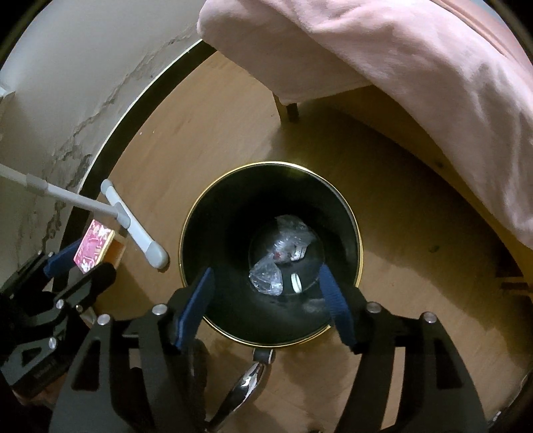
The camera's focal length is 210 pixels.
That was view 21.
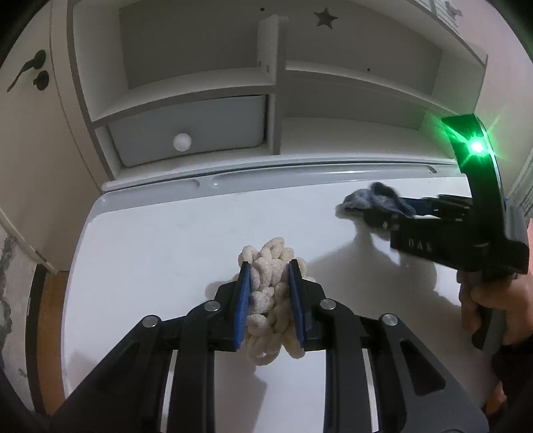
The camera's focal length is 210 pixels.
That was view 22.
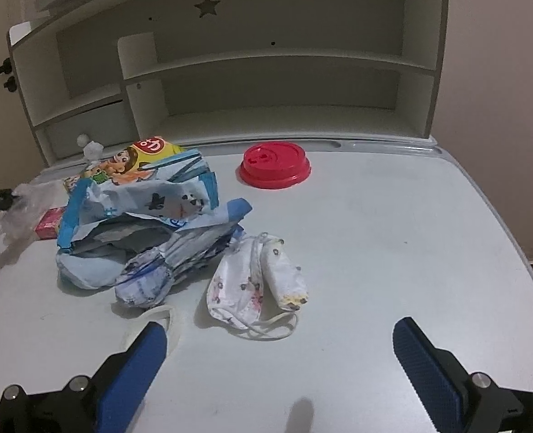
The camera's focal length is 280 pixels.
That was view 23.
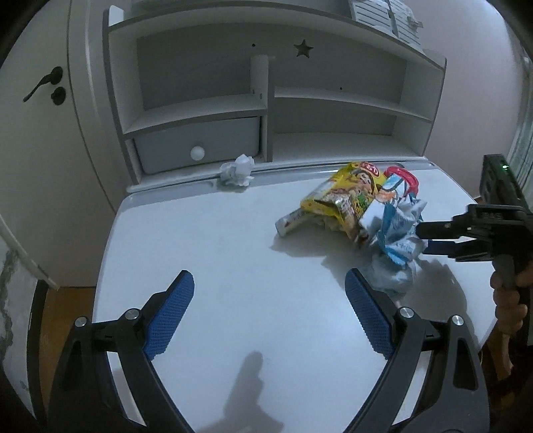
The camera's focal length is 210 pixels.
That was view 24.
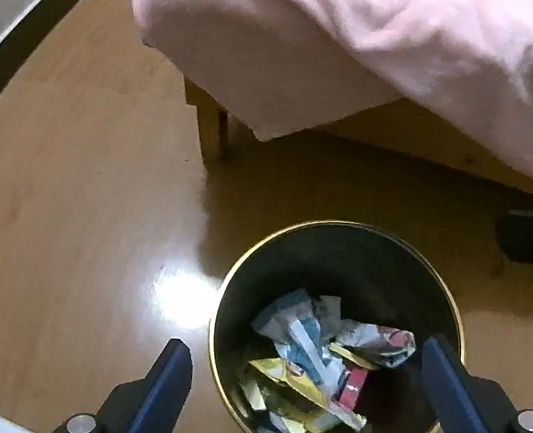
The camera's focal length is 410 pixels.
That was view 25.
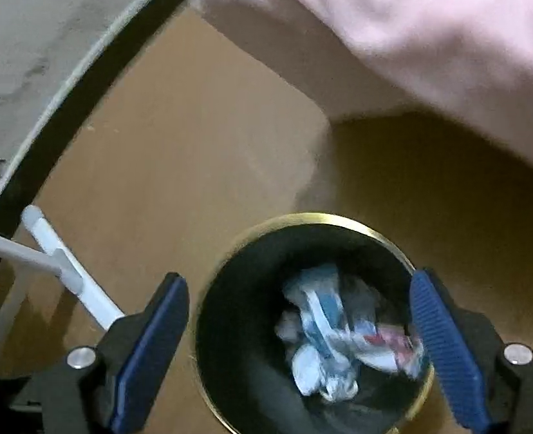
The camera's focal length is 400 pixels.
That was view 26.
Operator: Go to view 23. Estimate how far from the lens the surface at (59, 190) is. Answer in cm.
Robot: About 37.8 cm from the camera.
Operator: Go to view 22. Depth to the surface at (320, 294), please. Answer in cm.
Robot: It's roughly 9.0 cm from the lens.
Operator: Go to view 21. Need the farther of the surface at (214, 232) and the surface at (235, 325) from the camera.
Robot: The surface at (214, 232), I'd say.
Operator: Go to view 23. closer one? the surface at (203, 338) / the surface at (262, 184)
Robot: The surface at (203, 338) is closest.
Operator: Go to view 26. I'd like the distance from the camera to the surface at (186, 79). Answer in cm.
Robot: 87.0 cm from the camera.
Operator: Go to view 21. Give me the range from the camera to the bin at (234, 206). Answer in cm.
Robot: About 35.3 cm from the camera.
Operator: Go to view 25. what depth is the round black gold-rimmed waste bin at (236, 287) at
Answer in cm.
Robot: Around 39.5 cm.
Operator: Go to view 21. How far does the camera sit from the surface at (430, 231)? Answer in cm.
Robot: Approximately 42.1 cm.
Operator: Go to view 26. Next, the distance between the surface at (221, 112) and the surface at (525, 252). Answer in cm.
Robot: Looks like 63.7 cm.
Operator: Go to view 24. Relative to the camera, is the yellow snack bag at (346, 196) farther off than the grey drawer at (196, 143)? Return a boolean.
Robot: false
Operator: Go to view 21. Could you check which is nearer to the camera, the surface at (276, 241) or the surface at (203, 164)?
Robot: The surface at (276, 241) sits closer.
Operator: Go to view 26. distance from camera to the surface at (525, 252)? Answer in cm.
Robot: Depth: 52.5 cm.
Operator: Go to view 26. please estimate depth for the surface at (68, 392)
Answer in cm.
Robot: Depth: 7.0 cm.
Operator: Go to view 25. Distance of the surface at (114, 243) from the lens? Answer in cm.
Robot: Estimated at 64.7 cm.
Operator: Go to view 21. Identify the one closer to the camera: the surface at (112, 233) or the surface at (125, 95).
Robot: The surface at (112, 233) sits closer.
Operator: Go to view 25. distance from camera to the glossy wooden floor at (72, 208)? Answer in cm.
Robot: 67.2 cm.
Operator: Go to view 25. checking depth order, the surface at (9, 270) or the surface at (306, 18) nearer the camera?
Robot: The surface at (306, 18) is closer.
